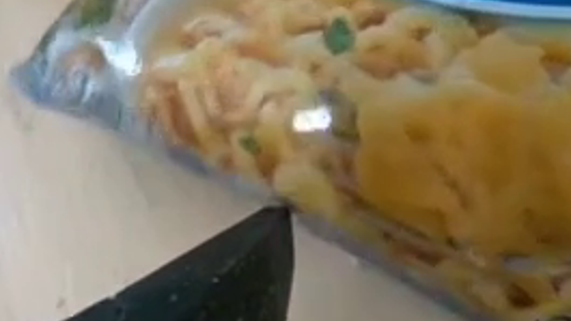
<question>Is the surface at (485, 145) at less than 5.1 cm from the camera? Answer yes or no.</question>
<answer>no</answer>
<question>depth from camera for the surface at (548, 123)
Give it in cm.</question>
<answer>The depth is 8.8 cm.</answer>
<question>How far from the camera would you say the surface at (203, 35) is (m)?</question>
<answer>Close to 0.114 m.</answer>
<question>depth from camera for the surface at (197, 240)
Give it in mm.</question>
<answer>I'd estimate 137 mm.</answer>
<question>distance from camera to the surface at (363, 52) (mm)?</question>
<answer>Its depth is about 100 mm.</answer>
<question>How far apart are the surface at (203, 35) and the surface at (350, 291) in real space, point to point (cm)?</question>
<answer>Around 4.8 cm.</answer>
